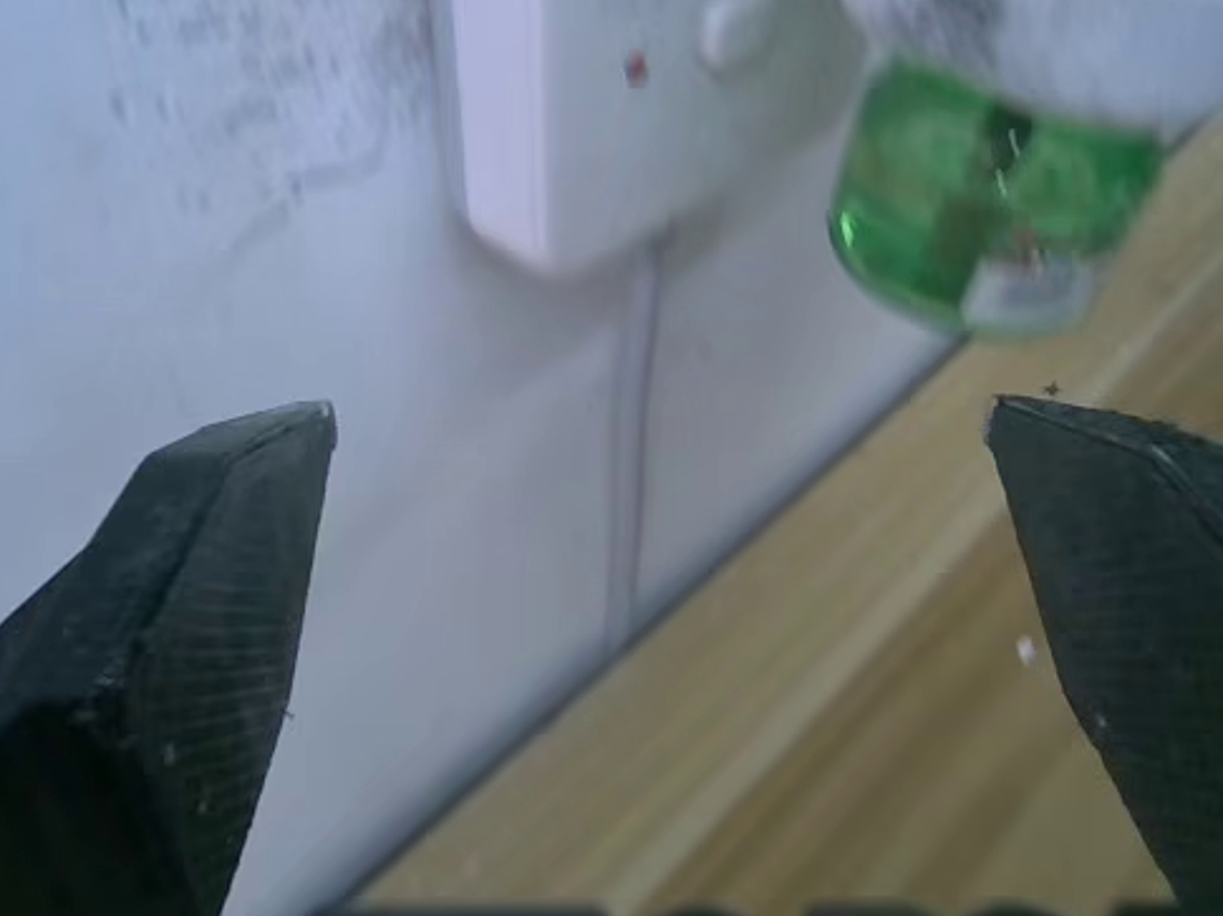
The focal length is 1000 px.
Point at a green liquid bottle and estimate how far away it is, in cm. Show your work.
Position in the image: (982, 213)
Edge pixels: (844, 169), (1114, 251)
Apparent span = sqrt((1114 - 844)^2 + (251 - 169)^2) = 282 px
True span: about 4.1 cm
Depth = focal length * true span / apparent span = 1000 * 4.1 / 282 = 14.5 cm
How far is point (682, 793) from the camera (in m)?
0.288
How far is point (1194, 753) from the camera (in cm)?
7.1
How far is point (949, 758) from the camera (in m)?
0.289
